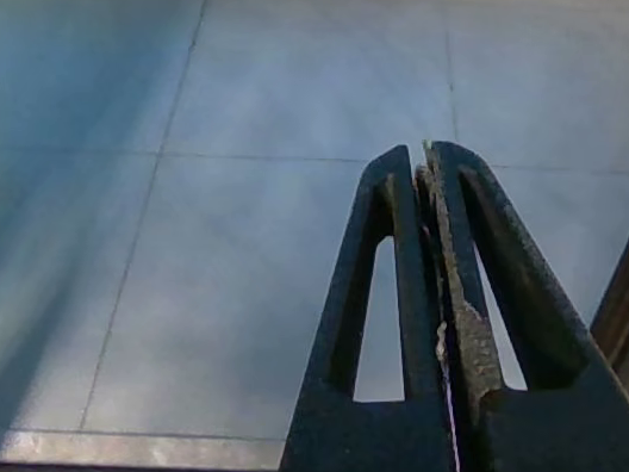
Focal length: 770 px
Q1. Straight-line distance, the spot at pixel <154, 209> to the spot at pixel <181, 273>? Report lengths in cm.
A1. ~16.0 cm

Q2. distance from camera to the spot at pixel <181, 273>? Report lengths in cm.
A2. ~133.8 cm

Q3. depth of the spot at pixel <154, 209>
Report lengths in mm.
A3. ~1429 mm

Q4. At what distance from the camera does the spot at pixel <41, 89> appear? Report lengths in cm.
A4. ~164.2 cm

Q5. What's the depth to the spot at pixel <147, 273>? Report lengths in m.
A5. ~1.340 m

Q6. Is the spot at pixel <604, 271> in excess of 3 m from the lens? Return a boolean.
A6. false

